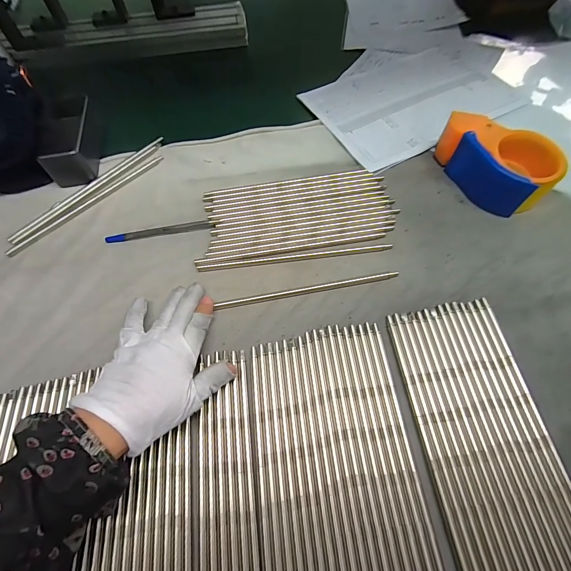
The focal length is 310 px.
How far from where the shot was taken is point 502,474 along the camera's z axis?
256 mm

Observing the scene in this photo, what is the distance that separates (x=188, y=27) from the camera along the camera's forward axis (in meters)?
0.58

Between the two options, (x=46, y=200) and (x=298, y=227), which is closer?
(x=298, y=227)

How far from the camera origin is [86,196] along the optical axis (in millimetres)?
415

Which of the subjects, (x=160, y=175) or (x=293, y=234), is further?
(x=160, y=175)

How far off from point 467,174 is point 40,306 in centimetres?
52.6

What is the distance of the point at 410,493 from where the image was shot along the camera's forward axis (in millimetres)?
250

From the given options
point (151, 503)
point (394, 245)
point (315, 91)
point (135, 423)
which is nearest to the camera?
point (135, 423)

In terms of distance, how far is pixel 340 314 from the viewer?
32.7 centimetres

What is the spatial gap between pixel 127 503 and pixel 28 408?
0.13 m

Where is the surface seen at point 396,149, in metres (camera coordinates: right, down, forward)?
(0.156, -0.191, 0.435)

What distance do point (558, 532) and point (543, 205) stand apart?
0.35 m

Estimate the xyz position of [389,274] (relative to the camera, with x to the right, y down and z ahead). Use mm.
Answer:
(117, -13, 346)

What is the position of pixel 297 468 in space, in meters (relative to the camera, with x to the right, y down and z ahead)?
(0.010, 0.154, 0.261)

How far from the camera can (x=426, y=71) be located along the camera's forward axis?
520mm

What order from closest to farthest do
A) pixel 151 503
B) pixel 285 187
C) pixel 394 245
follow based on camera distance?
1. pixel 151 503
2. pixel 394 245
3. pixel 285 187

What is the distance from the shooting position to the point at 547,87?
1.559ft

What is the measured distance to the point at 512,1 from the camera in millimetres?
627

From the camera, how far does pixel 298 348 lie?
31.0cm

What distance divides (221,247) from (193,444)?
20.8cm

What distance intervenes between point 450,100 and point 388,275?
33.8 centimetres

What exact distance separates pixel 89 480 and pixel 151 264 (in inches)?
9.14

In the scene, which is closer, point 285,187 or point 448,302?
point 448,302
